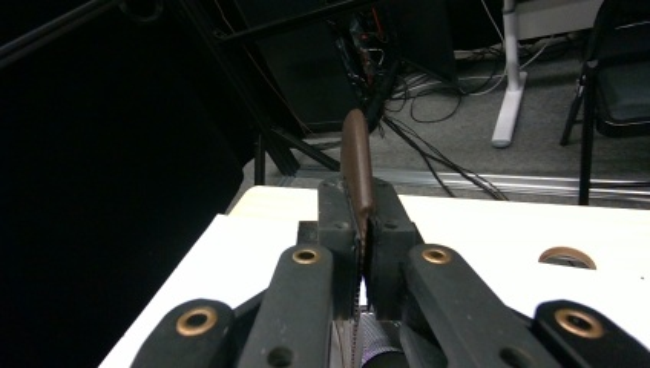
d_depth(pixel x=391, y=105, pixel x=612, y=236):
1.5 metres
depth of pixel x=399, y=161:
1.5 metres
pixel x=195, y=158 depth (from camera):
1.4 metres
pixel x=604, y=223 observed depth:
0.4 metres
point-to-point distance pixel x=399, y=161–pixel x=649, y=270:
1.2 metres
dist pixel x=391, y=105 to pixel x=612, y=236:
1.6 metres
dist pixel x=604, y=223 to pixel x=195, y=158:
1.4 metres
